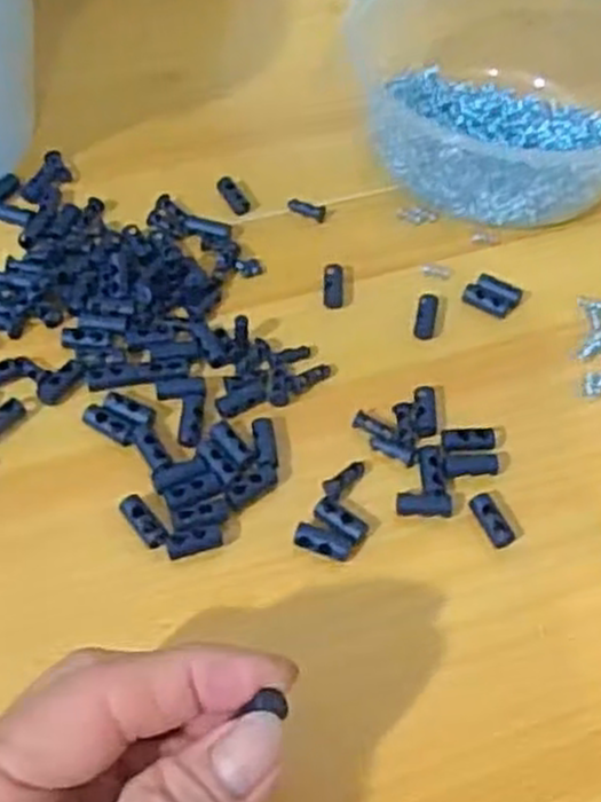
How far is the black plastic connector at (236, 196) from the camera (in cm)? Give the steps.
Edge pixels: (220, 177), (247, 214)
Physical size ≈ 1.9 cm
Size in the image = √((247 - 220)² + (214 - 177)²) = 46 px
Focal length ≈ 920 px
Distance from the camera = focal length × physical size / size in the image = 920 × 1.9 / 46 = 38.0 cm
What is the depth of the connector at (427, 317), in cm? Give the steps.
Edge pixels: (429, 293), (423, 340)
Physical size ≈ 1.8 cm
Size in the image = √((429 - 423)² + (340 - 293)²) = 47 px
Distance from the camera = focal length × physical size / size in the image = 920 × 1.8 / 47 = 35.2 cm
